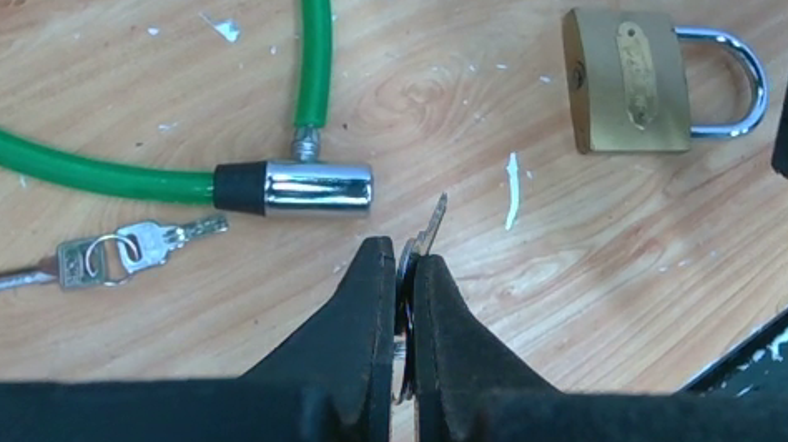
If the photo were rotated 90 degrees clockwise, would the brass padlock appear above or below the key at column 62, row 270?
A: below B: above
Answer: A: below
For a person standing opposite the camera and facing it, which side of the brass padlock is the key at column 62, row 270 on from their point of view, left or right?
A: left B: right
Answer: B: right
